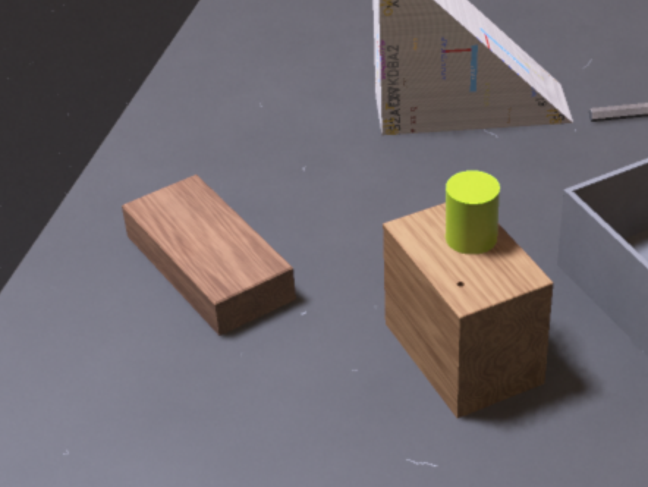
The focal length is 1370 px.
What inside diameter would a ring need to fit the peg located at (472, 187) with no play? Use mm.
28 mm.
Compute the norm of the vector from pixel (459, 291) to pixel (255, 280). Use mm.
140 mm.
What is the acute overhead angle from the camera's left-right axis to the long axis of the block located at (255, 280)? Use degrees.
56°.
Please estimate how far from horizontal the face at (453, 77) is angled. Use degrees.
90°.
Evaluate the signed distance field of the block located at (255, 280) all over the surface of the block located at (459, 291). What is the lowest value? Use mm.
57 mm.
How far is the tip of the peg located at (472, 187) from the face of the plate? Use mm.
35 mm.
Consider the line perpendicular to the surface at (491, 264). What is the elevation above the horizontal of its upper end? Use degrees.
90°.
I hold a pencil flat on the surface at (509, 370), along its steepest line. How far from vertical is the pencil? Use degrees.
0°.
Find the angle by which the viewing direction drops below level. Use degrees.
40°.
